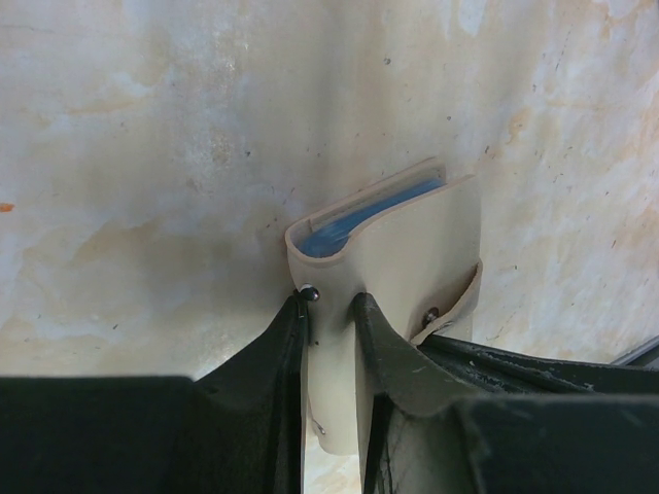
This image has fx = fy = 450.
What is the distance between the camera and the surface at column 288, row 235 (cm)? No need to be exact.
roughly 14 cm
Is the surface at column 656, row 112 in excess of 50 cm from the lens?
no
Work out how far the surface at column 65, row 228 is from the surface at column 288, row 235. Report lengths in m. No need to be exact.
roughly 0.06 m
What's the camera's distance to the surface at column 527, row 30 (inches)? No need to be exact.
roughly 6 in
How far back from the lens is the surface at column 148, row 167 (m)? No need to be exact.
roughly 0.11 m
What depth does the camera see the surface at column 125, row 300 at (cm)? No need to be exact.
roughly 12 cm
